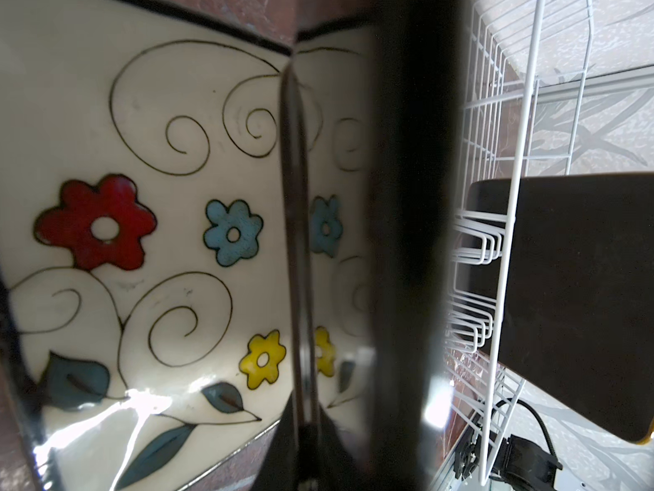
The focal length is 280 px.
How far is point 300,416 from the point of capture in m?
0.081

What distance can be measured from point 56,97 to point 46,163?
2.2cm

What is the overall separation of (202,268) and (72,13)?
4.07 inches

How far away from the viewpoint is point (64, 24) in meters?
0.098

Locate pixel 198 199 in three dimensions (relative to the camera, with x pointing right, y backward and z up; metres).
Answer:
(-0.064, -0.141, 0.022)

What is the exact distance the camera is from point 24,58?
93mm

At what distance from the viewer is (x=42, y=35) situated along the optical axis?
0.095 metres

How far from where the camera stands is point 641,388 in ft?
0.714

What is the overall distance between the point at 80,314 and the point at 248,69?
130 millimetres

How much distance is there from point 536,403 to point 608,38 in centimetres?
86.1

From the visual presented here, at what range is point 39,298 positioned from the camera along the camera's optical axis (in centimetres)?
10.1

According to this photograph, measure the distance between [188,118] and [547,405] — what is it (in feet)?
3.572

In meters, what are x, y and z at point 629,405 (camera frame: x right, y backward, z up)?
(0.242, -0.223, -0.120)

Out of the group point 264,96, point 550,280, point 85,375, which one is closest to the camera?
point 85,375

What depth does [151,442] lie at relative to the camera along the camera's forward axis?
0.138 m

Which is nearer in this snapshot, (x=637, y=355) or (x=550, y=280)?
(x=637, y=355)

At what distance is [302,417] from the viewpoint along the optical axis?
8.1 cm

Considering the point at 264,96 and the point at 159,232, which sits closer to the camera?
the point at 159,232

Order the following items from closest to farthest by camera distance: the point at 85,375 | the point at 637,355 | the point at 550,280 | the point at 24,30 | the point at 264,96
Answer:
the point at 24,30
the point at 85,375
the point at 264,96
the point at 637,355
the point at 550,280

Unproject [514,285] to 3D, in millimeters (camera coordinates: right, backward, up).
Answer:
(215, -318, -42)

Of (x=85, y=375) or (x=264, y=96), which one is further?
(x=264, y=96)

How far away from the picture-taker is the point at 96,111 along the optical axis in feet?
0.357

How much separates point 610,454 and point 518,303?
799 mm
